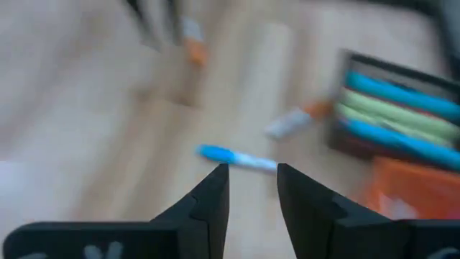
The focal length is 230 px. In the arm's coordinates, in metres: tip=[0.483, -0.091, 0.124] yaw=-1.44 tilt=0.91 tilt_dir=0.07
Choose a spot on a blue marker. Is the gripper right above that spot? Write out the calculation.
Blue marker: at (218, 154)
Going straight down, the gripper lands at: (232, 221)
Gap right in the image ≈ -0.015 m
Gap up in the image ≈ 0.062 m
Image right, in the arm's axes = (cos(yaw), sin(yaw)) = (cos(-1.44), sin(-1.44)) = (0.130, -0.991)
Image up, in the arm's axes = (-sin(yaw), cos(yaw)) = (0.991, 0.130)
Move = gap right · image right + gap up · image up = -0.015 · (0.130, -0.991) + 0.062 · (0.991, 0.130) = (0.059, 0.023) m
Goal = tip + move = (0.483, -0.091) + (0.059, 0.023) = (0.542, -0.068) m
Length of the move = √(0.059² + 0.023²) = 0.063 m
Lined up (within 0.02 m)? 0.063 ≥ 0.02, so no
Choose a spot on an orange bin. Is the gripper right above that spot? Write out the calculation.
Orange bin: at (412, 191)
Going straight down, the gripper lands at: (232, 221)
Gap right in the image ≈ 0.166 m
Gap up in the image ≈ 0.022 m
Image right, in the arm's axes = (cos(yaw), sin(yaw)) = (cos(-1.44), sin(-1.44)) = (0.130, -0.991)
Image up, in the arm's axes = (-sin(yaw), cos(yaw)) = (0.991, 0.130)
Move = gap right · image right + gap up · image up = 0.166 · (0.130, -0.991) + 0.022 · (0.991, 0.130) = (0.043, -0.162) m
Goal = tip + move = (0.483, -0.091) + (0.043, -0.162) = (0.526, -0.253) m
Length of the move = √(0.043² + (-0.162)²) = 0.168 m
Lined up (within 0.02 m)? 0.168 ≥ 0.02, so no
